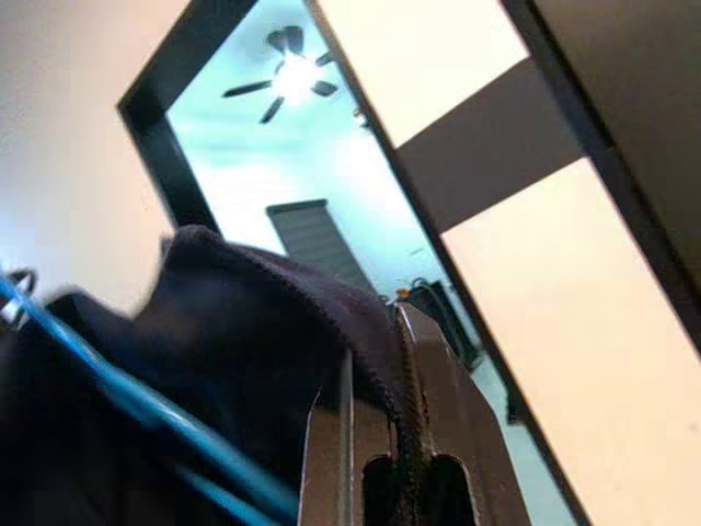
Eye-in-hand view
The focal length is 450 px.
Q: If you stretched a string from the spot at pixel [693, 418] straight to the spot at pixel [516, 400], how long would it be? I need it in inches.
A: ~11.1 inches
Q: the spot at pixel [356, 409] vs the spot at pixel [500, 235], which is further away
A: the spot at pixel [500, 235]
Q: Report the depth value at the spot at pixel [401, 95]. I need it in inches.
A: ~38.1 inches
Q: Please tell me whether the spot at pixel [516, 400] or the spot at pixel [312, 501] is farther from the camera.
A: the spot at pixel [516, 400]
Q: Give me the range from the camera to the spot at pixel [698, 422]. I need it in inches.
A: ~28.7 inches
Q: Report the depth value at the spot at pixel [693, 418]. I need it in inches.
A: ~28.8 inches
